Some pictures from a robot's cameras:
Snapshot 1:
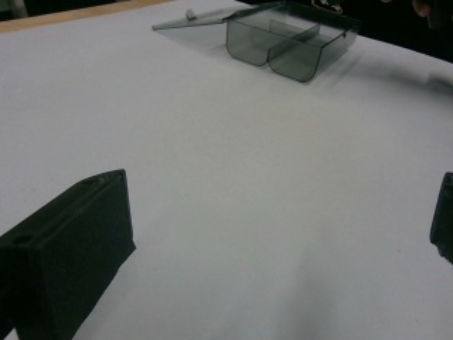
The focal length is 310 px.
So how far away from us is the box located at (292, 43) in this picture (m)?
0.345 m.
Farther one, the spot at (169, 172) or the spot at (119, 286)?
The spot at (169, 172).
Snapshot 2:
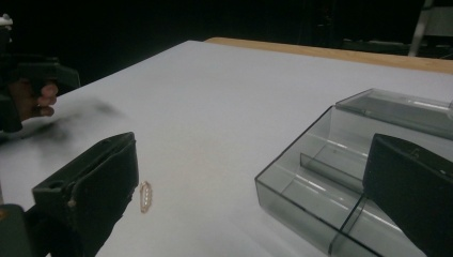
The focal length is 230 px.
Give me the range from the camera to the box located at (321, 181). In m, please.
0.212 m.
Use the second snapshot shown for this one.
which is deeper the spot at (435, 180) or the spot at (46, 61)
The spot at (46, 61).
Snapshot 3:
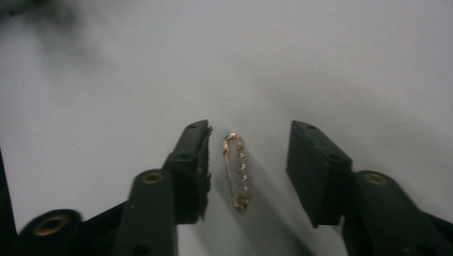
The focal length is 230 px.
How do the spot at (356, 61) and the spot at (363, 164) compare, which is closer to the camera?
The spot at (363, 164).
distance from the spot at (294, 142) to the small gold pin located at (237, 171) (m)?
0.040 m.
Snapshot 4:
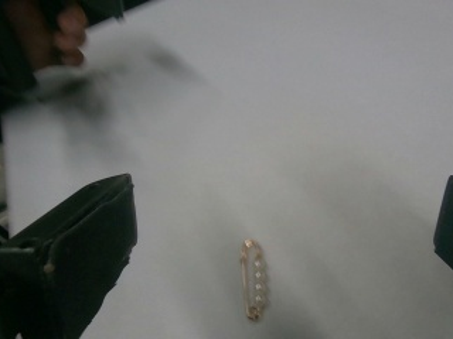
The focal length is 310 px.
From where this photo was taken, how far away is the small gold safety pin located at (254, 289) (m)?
0.149 m.
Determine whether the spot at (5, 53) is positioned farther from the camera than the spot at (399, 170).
Yep.
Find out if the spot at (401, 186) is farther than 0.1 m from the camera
Yep.
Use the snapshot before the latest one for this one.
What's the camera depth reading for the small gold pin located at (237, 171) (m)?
0.119 m.
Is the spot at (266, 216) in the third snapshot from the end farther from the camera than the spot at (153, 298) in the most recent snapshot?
Yep.
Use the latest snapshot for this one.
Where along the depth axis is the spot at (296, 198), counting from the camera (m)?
0.174 m.
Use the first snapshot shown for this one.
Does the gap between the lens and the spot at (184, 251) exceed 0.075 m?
Yep.
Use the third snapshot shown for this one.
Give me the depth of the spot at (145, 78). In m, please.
0.162 m.
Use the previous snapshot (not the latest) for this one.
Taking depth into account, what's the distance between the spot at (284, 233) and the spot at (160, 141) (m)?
0.083 m.
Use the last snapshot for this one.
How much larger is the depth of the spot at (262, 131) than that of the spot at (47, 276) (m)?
0.158 m.
